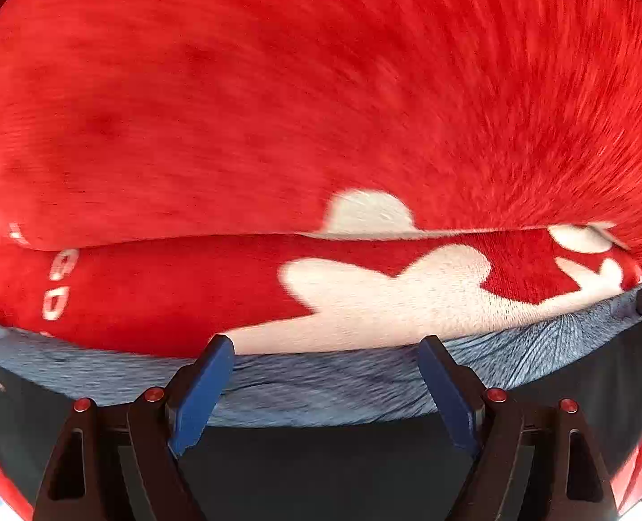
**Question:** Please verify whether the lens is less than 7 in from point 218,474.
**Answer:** Yes

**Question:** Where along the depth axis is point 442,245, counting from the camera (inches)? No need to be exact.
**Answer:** Approximately 5 in

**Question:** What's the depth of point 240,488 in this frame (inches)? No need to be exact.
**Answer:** Approximately 4 in

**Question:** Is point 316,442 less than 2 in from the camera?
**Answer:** No

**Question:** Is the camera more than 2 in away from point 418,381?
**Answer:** Yes

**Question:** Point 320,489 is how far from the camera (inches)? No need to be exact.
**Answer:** Approximately 4 in

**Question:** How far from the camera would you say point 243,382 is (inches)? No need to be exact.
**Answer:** Approximately 5 in

